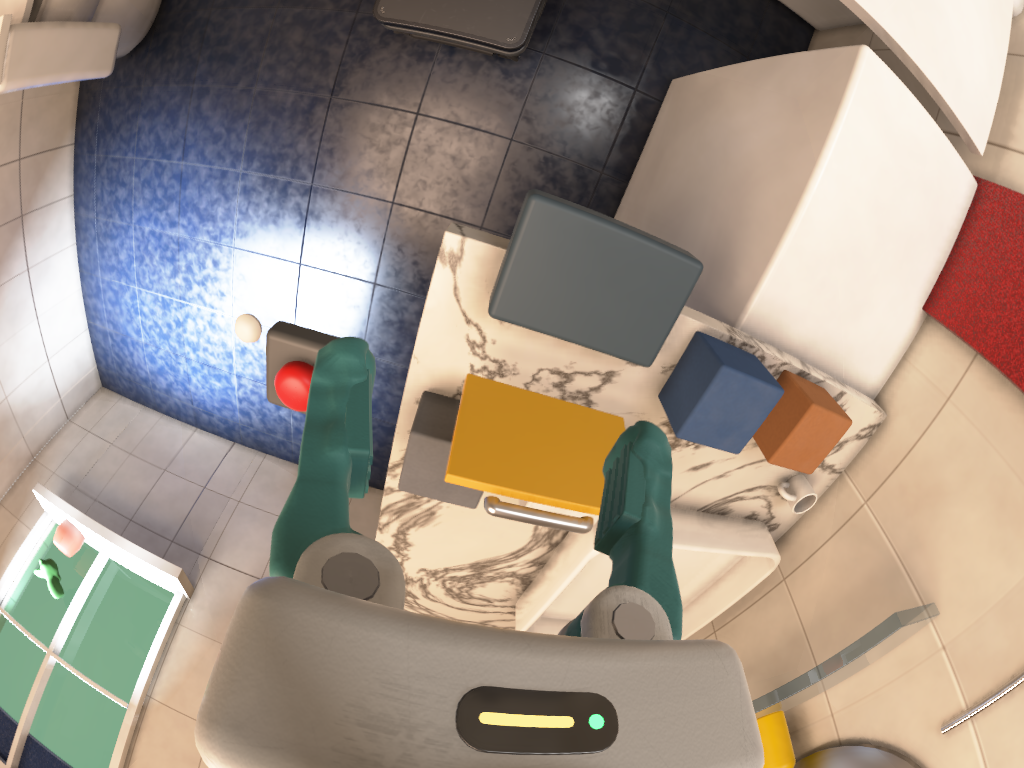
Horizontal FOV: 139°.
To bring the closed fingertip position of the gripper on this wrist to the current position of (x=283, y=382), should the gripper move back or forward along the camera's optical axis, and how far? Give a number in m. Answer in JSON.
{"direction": "forward", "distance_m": 0.340}

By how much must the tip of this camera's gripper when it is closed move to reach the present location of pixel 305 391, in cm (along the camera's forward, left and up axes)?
(34.6, 24.6, -0.2)

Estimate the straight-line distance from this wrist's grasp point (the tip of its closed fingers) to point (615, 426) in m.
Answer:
0.39

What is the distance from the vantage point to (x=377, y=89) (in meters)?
1.03

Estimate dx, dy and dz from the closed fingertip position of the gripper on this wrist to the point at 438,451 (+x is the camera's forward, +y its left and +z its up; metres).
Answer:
(0.368, 0.083, -0.072)

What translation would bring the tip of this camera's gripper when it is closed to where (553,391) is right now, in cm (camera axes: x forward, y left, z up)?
(42.8, -5.8, -0.2)

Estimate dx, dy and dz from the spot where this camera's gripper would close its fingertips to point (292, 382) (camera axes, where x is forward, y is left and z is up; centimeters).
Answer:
(33.9, 26.1, 0.9)

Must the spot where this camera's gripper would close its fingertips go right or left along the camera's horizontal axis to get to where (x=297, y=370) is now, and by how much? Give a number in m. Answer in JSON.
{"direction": "left", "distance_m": 0.254}

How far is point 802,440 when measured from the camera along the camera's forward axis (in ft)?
1.59

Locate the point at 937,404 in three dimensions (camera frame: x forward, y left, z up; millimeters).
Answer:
(466, -740, -36)

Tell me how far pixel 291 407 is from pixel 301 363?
60mm

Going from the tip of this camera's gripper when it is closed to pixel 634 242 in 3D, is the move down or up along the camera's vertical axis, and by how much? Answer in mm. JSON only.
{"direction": "up", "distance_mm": 147}

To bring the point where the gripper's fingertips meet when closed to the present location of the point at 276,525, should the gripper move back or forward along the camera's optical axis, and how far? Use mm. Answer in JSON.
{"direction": "back", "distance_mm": 61}

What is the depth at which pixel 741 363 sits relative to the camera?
0.45m

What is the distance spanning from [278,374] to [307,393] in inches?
1.83

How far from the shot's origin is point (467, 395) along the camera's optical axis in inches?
17.74

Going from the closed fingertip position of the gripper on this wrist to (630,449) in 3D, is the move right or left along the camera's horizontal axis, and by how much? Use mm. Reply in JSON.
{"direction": "right", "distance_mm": 37}

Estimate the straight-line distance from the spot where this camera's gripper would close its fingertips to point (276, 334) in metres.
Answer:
0.45

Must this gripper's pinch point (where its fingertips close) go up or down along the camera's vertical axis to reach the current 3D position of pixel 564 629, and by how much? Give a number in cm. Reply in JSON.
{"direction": "down", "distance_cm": 4.3}

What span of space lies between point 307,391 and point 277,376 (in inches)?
1.82
